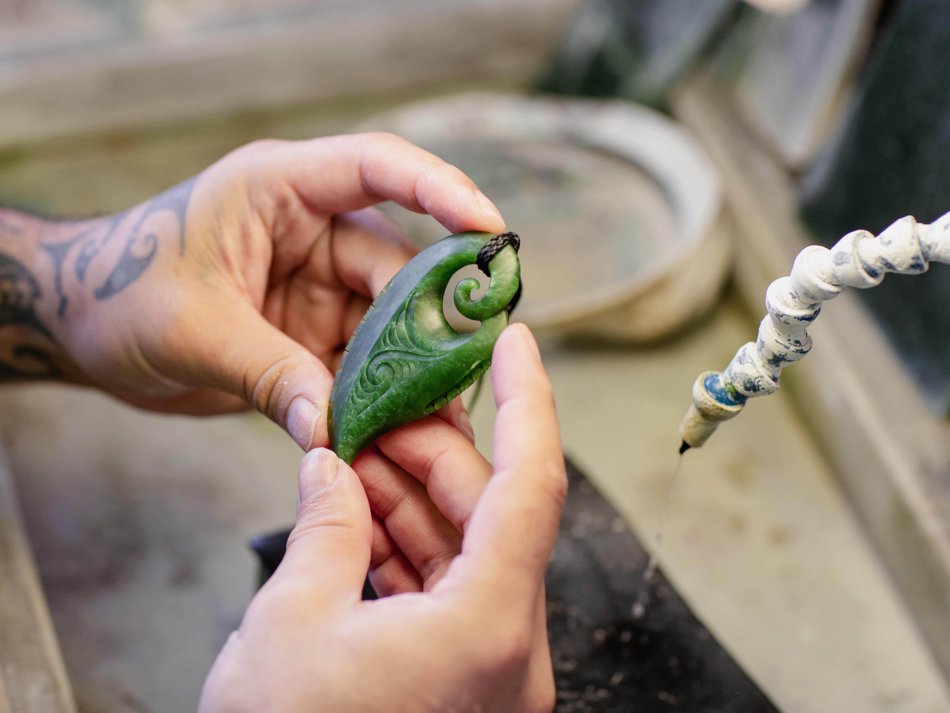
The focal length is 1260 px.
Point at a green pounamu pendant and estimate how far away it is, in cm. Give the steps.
Position in the image: (421, 340)
Endpoints: (334, 448), (511, 232)
Size in pixels = √((511 − 334)² + (448 − 232)²) = 279 px
Physical size ≈ 7.2 cm
Distance from the camera = focal length × physical size / size in pixels = 1260 × 7.2 / 279 = 32.5 cm
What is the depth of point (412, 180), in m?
0.34
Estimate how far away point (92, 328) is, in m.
0.40
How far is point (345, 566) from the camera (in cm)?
30.2
